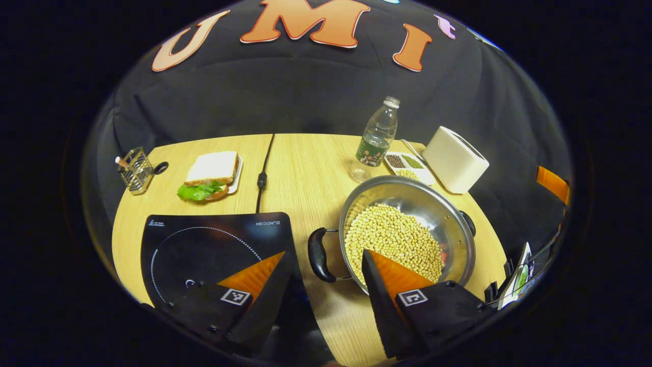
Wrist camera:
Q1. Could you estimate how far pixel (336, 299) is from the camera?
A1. Somewhere near 163 millimeters.

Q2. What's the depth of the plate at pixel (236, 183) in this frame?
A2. I'd say 263 millimeters.

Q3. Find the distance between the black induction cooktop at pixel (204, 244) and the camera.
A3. 150 millimeters from the camera.

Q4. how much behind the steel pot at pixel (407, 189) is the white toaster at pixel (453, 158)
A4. Just about 66 millimeters.

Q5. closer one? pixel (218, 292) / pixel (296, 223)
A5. Pixel (218, 292).

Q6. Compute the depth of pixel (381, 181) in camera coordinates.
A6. I'd say 253 millimeters.

